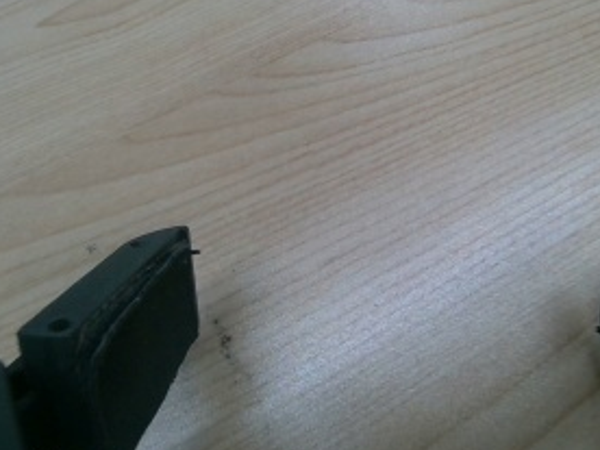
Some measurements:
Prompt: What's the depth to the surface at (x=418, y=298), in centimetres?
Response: About 10.4 cm.

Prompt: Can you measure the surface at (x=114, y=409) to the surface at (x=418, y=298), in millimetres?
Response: Looks like 65 mm.

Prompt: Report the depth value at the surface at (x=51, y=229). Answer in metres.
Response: The depth is 0.123 m.

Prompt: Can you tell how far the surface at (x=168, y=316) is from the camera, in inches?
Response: It's roughly 3.2 in from the lens.

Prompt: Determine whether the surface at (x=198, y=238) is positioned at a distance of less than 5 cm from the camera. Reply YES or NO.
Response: NO

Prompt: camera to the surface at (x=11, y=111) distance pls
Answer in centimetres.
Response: Approximately 14.0 cm.

